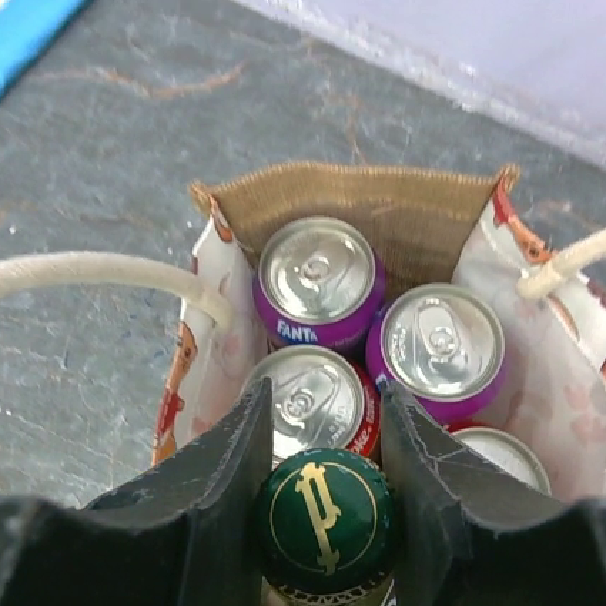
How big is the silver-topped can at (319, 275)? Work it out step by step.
True size ≈ 6.0 cm
Endpoints: (314, 344), (325, 216)
Size in pixels = √((325 - 314)² + (344 - 216)²) = 128 px
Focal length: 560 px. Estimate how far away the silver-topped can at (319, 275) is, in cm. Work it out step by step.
Distance = focal length · true size / size in pixels = 560 · 6.0 / 128 = 26.2 cm
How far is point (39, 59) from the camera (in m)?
0.462
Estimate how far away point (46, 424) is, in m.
0.360
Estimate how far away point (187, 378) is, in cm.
21.9
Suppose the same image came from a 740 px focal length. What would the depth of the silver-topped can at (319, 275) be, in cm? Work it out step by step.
Distance = focal length · true size / size in pixels = 740 · 6.0 / 128 = 34.7 cm
